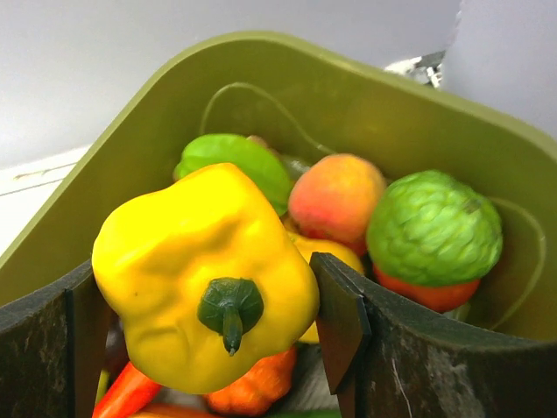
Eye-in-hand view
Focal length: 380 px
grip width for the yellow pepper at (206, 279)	6 cm
